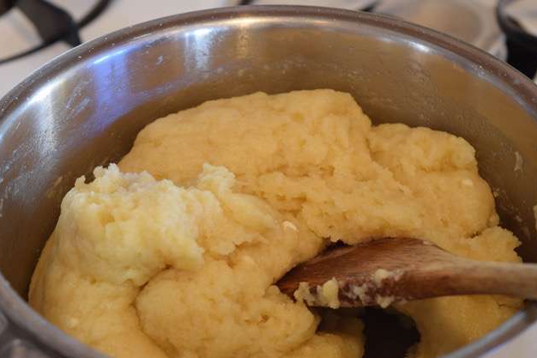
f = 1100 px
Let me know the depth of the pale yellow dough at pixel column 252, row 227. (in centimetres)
36.8
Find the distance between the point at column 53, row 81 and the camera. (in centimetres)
37.6
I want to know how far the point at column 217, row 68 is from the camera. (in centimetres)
41.3
